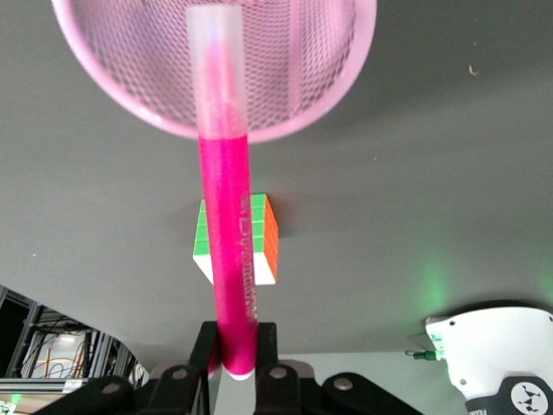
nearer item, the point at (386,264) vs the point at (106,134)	The point at (106,134)
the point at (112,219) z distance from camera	0.384 meters
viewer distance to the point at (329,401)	0.107 meters
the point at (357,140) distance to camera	0.283 meters
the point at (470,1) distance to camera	0.199 meters
